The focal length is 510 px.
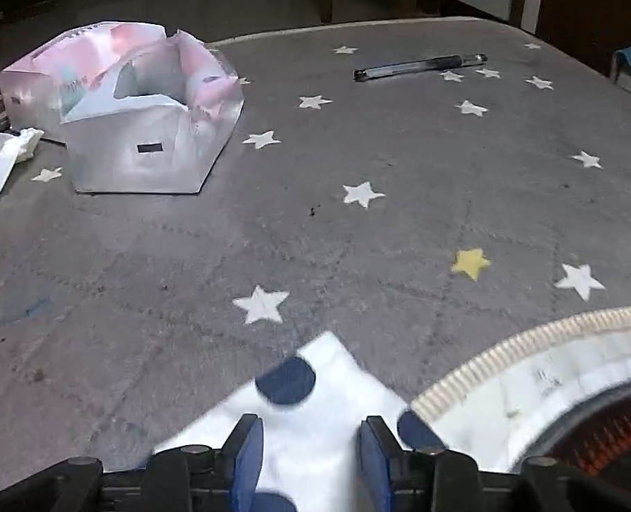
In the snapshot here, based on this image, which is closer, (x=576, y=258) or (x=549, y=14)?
(x=576, y=258)

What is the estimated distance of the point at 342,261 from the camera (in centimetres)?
25.2

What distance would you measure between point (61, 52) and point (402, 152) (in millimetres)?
263

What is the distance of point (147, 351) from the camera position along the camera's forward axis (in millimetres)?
210

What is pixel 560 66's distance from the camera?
489 mm

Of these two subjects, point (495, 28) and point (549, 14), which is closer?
point (495, 28)

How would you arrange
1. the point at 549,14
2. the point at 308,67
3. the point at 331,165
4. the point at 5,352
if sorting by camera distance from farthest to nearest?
the point at 549,14 > the point at 308,67 > the point at 331,165 > the point at 5,352

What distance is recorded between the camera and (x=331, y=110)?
37.5cm

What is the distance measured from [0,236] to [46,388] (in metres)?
0.13

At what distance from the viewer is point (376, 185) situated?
0.986 feet

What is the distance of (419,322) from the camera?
22.4 centimetres

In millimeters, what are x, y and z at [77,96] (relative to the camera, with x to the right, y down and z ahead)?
(-171, -119, 332)

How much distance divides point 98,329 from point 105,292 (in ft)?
0.08

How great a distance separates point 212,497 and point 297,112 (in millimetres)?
319

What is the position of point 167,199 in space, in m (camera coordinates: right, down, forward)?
(-0.086, -0.034, 0.290)

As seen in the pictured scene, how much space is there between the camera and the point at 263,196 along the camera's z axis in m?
0.29

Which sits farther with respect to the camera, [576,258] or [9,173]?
[9,173]

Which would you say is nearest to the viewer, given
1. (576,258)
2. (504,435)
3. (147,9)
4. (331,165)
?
(504,435)

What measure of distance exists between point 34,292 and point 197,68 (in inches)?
6.10

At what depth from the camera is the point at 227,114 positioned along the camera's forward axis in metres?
0.33

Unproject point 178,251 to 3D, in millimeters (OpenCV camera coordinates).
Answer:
(-70, -3, 257)

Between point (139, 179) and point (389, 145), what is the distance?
16.2cm

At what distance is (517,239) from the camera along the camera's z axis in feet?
0.88
